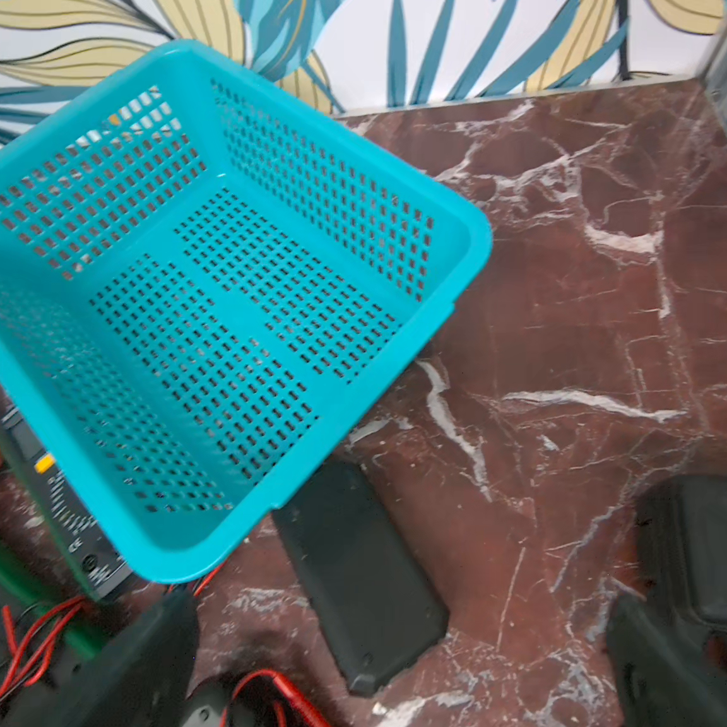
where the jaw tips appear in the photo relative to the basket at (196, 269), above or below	Below
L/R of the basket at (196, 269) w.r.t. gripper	Left
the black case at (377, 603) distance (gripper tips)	15.9 centimetres
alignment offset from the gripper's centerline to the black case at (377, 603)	1.1 centimetres to the left, 12.6 centimetres down
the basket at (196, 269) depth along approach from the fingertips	33.5 centimetres
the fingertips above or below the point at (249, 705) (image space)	Above
